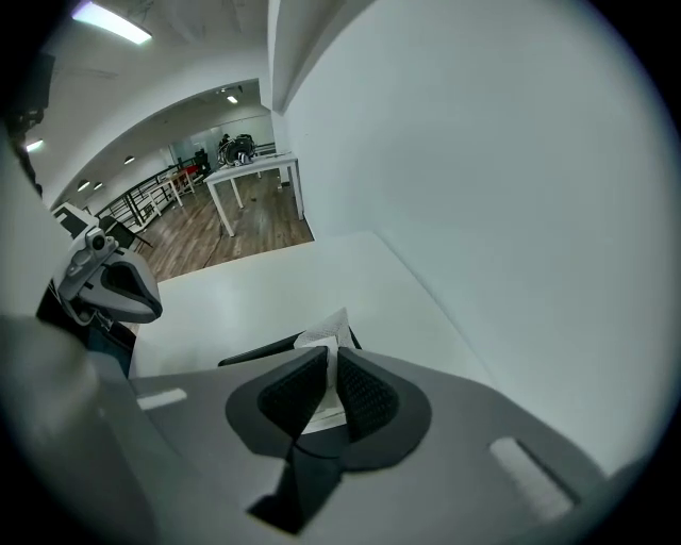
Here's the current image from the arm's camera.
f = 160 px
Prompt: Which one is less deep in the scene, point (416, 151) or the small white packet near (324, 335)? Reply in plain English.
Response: Between point (416, 151) and the small white packet near (324, 335), the lens is nearest to the small white packet near (324, 335).

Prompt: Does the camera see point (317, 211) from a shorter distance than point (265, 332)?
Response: No

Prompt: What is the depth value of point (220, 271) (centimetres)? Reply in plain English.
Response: The range from the camera to point (220, 271) is 31.4 centimetres.

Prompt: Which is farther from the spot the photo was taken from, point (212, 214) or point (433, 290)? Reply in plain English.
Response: Depth comparison of point (212, 214) and point (433, 290): the farther is point (212, 214).

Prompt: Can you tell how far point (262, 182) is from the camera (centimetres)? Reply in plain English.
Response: Measured from the camera, point (262, 182) is 327.5 centimetres away.

